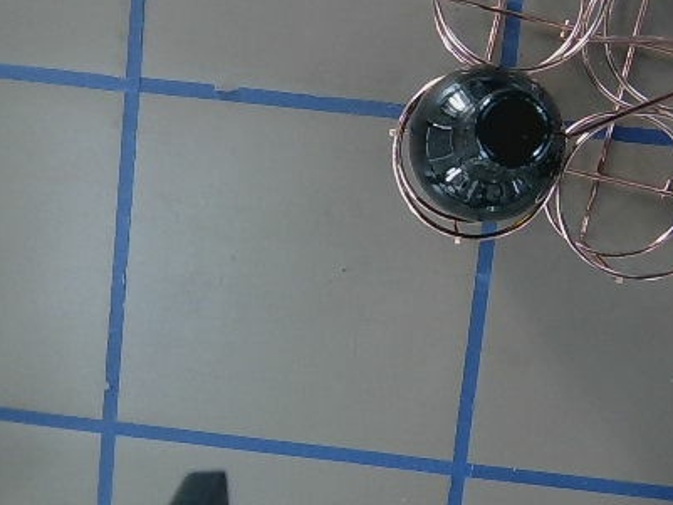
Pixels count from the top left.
**Depth reading at the point at (291, 109)?**
Measured from the camera, the point at (291, 109) is 50.7 cm away.

**What's the camera's distance to the point at (89, 435)?**
The camera is separated from the point at (89, 435) by 57.1 cm.

**How far does the camera sit from the point at (450, 371)?**
The distance between the lens and the point at (450, 371) is 52.6 cm.

**Compute the depth of the point at (197, 385) in camera coordinates.**
Seen from the camera, the point at (197, 385) lies at a depth of 55.3 cm.

**Which lies at a shorter distance from the camera: the point at (574, 420) or the point at (598, 264)?**
Of the point at (574, 420) and the point at (598, 264), the one in front from the camera's view is the point at (598, 264).

**Along the viewing direction, how far away is the point at (242, 32)?**
The picture puts the point at (242, 32) at a depth of 50.2 cm.

**How far is the point at (574, 420) to the point at (598, 264)?**
The actual distance between the point at (574, 420) and the point at (598, 264) is close to 13.1 cm.

